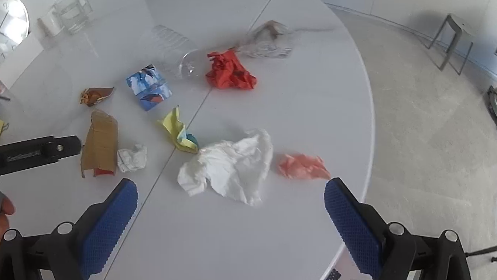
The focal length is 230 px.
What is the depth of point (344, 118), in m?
0.282
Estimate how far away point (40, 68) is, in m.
0.486
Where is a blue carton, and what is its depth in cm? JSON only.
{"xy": [149, 87], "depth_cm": 31.7}
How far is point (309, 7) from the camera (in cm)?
45.4
